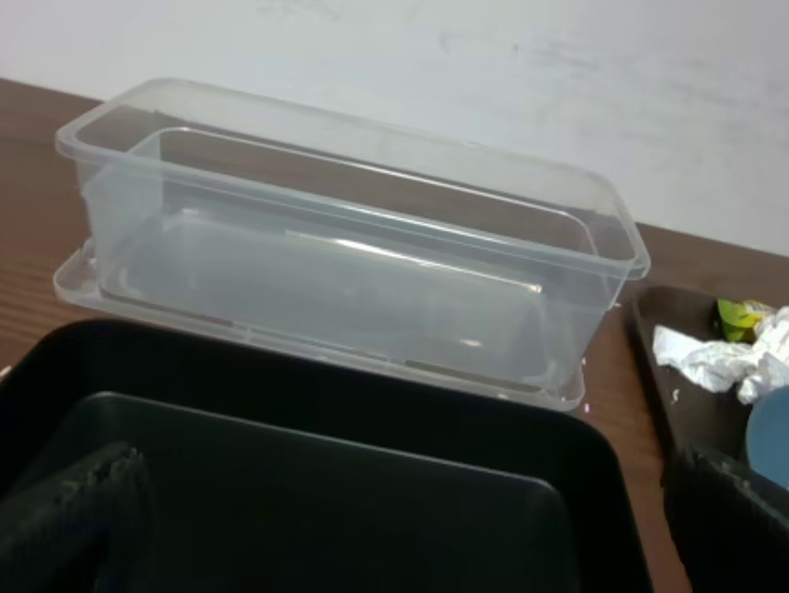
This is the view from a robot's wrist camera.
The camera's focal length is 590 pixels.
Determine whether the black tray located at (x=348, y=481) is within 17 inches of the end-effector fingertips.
yes

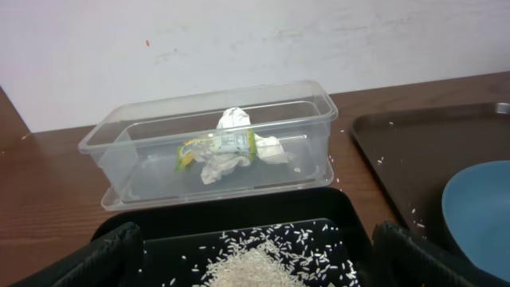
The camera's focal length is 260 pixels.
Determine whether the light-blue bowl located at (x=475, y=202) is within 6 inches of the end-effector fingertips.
no

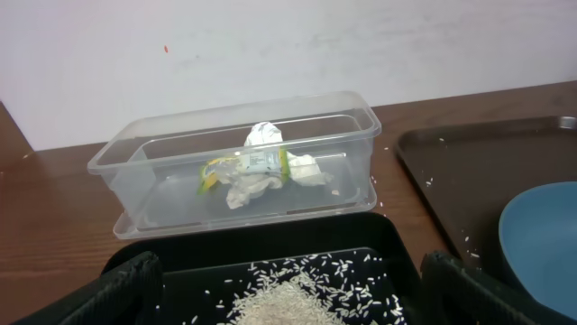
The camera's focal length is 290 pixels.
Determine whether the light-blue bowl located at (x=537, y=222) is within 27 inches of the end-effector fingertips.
yes

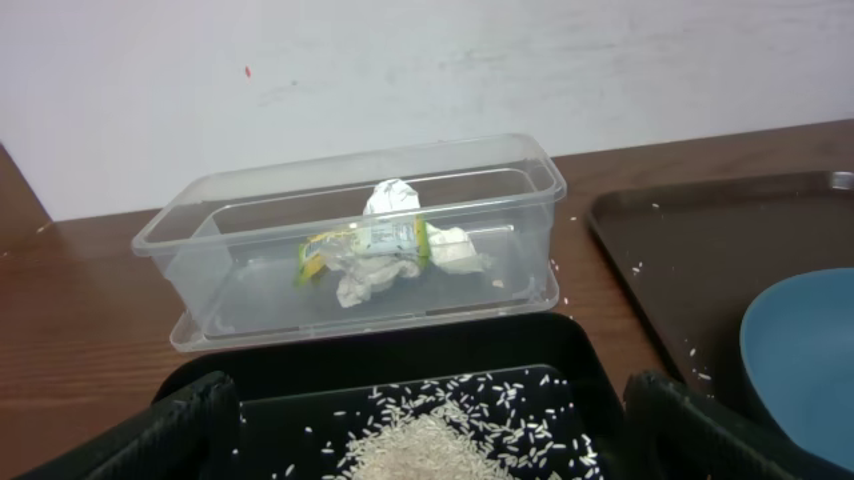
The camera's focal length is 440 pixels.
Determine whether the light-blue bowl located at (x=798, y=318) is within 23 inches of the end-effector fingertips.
yes

